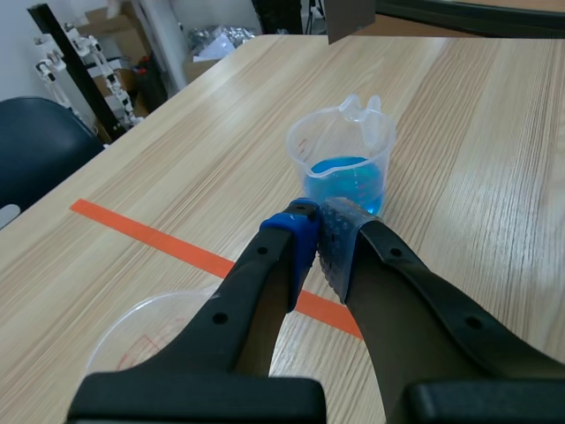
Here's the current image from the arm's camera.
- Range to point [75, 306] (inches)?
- 13.0 in
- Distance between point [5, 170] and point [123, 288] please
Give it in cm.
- 37.5 cm
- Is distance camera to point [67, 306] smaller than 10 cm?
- No
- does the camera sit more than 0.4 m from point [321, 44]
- Yes
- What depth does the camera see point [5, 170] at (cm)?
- 53.9 cm
